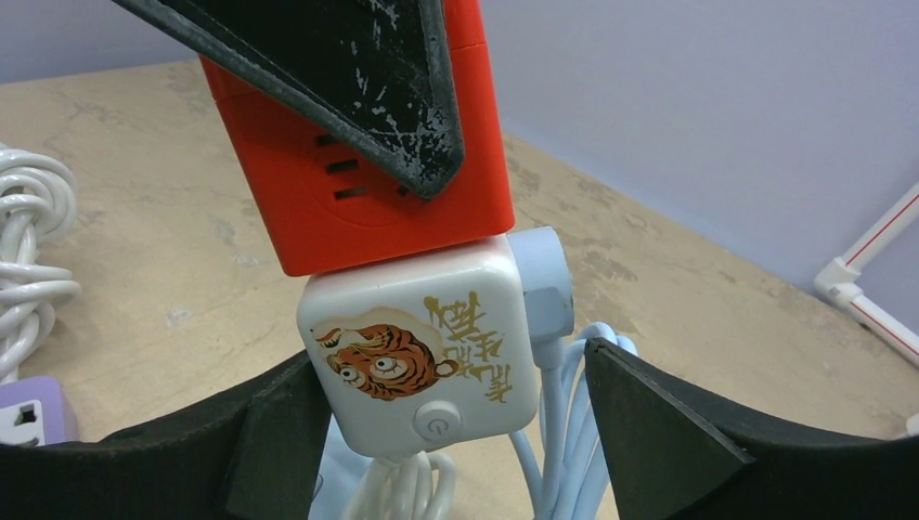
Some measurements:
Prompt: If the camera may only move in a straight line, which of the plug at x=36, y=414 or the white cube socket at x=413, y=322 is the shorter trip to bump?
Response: the white cube socket

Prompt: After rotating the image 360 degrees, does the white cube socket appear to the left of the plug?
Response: no

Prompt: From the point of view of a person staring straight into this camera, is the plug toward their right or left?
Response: right

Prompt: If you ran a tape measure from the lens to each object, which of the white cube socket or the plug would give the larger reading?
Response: the plug

